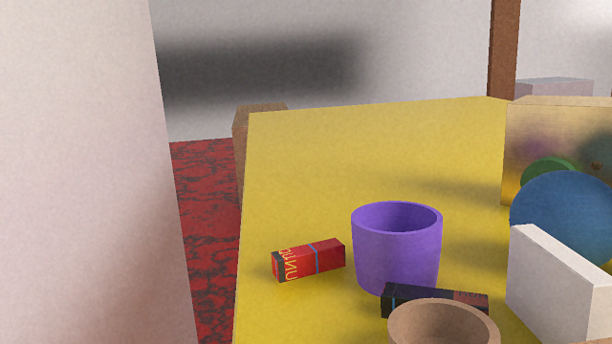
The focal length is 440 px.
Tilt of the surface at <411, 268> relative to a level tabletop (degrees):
86°
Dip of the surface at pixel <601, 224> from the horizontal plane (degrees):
72°
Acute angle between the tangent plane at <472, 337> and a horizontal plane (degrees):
79°
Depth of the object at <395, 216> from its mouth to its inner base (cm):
4.1 cm
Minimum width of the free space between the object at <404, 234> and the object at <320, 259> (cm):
1.0 cm
